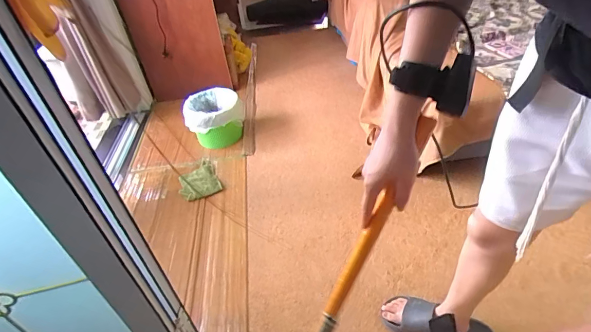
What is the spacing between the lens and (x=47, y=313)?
1.01 metres

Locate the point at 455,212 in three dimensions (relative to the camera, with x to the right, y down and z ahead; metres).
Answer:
(0.597, 0.173, 1.335)

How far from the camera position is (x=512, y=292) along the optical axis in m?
1.12

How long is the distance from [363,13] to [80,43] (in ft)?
4.67

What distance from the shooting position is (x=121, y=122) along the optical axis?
2.00 meters

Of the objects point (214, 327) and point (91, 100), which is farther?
point (91, 100)

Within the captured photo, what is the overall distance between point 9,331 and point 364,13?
1952 millimetres

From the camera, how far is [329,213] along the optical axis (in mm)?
1427

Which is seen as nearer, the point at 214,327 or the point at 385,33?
the point at 214,327

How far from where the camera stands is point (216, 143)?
171.7 centimetres

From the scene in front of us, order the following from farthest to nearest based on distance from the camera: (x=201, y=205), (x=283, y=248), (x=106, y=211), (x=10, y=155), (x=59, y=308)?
(x=201, y=205) > (x=283, y=248) > (x=59, y=308) > (x=106, y=211) > (x=10, y=155)

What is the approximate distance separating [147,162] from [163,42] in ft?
2.22

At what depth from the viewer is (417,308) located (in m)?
1.02

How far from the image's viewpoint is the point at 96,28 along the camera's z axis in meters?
1.71

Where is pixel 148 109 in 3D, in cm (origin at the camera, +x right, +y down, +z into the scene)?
(-86.0, -33.0, 210.0)

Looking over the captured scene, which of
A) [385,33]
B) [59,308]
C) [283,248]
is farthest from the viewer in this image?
[385,33]

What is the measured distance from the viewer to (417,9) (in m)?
0.41

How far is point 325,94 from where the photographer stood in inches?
83.19

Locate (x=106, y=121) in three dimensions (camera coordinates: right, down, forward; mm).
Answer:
(-1059, -249, 2002)

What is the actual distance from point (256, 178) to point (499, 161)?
1128mm

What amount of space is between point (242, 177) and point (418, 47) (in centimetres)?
127.2

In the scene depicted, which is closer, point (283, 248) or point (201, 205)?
point (283, 248)

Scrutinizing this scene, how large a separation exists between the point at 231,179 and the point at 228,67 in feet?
2.64
